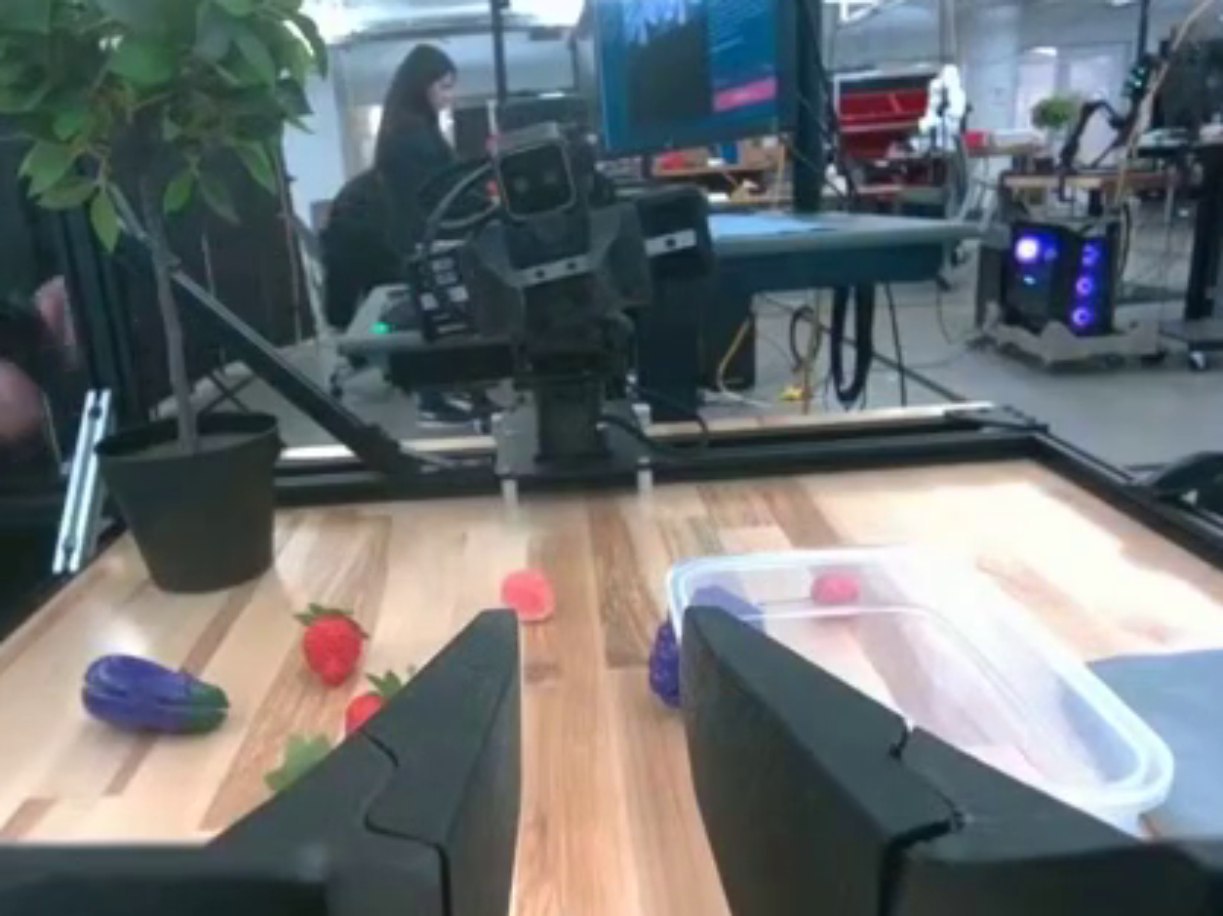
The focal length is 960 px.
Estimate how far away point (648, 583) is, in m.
0.588
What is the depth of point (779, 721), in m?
0.076
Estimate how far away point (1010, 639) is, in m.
0.337
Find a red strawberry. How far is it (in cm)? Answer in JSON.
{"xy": [337, 636], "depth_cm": 49.8}
